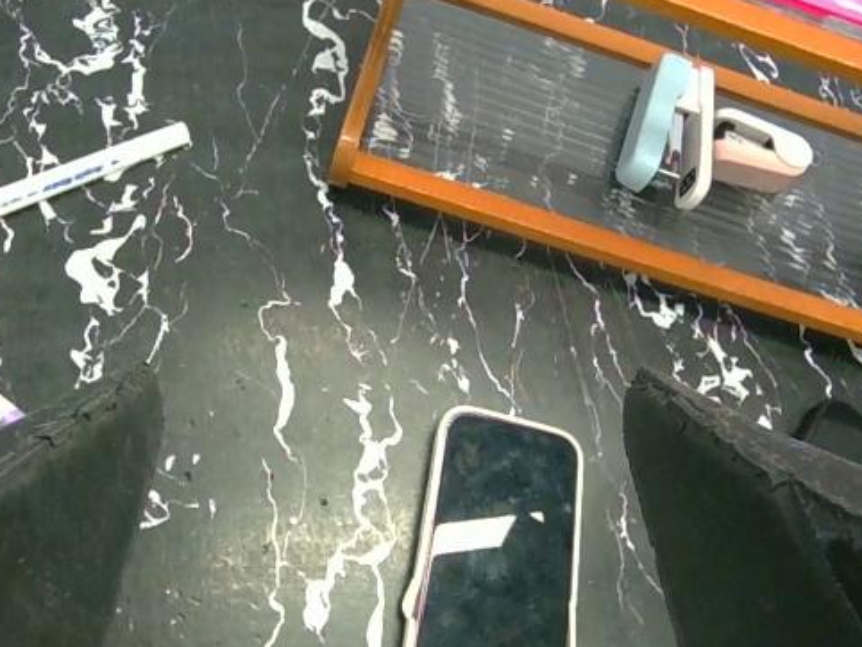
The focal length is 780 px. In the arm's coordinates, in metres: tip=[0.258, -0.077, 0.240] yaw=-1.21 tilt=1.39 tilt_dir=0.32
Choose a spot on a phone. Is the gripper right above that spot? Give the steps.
Phone: pixel (487, 603)
Going straight down, the gripper lands at: (276, 570)
Offset right in the image ~ 0.094 m
Offset up in the image ~ -0.012 m
Image right, in the arm's axes = (cos(yaw), sin(yaw)) = (cos(-1.21), sin(-1.21)) = (0.353, -0.936)
Image up, in the arm's axes = (-sin(yaw), cos(yaw)) = (0.936, 0.353)
Move = offset right * image right + offset up * image up = 0.094 * (0.353, -0.936) + (-0.012) * (0.936, 0.353) = (0.022, -0.092) m
New position = tip + move = (0.258, -0.077) + (0.022, -0.092) = (0.280, -0.169) m
Length of the move = sqrt(0.022**2 + (-0.092)**2) = 0.095 m
Lined up (within 0.02 m)? 0.095 >= 0.02, so no
